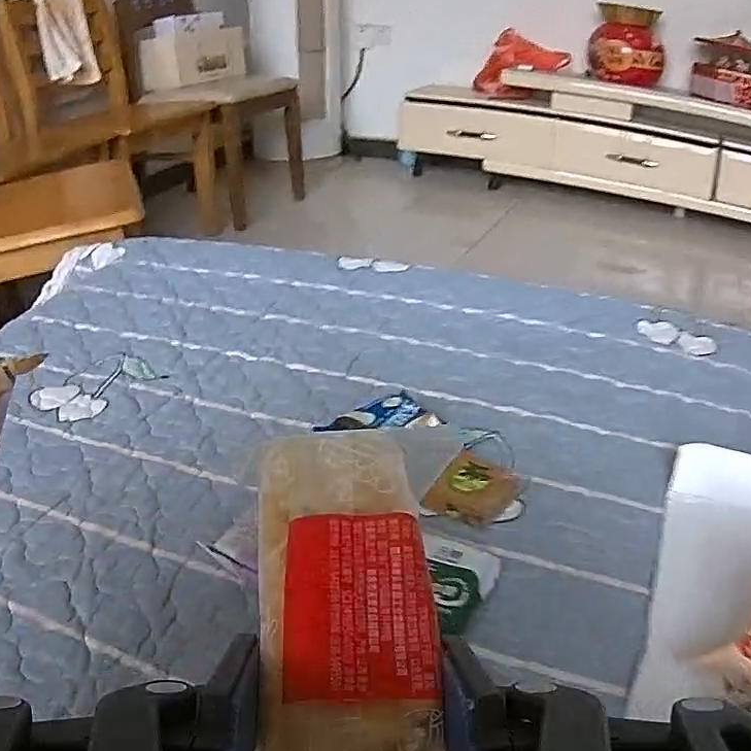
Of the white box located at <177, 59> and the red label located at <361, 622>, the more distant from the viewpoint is the white box.
